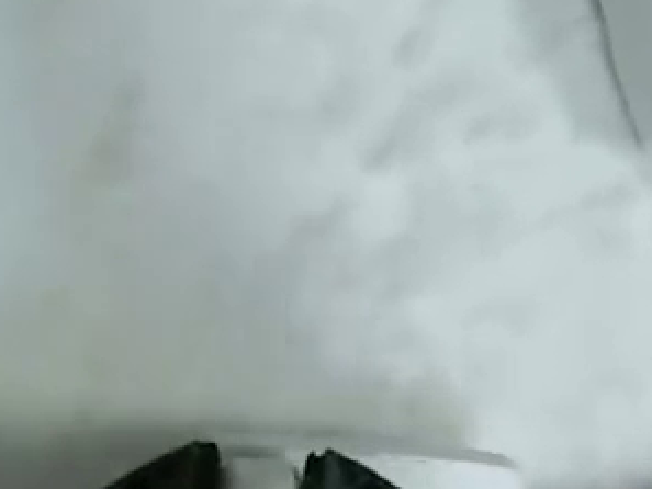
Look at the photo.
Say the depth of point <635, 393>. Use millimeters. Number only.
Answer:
171
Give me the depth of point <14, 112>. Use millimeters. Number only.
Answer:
162
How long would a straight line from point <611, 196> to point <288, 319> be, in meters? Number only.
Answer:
0.065
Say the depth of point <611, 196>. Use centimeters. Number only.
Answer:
18.3
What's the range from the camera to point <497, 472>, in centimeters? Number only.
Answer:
14.9
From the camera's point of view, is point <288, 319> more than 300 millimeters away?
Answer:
nope
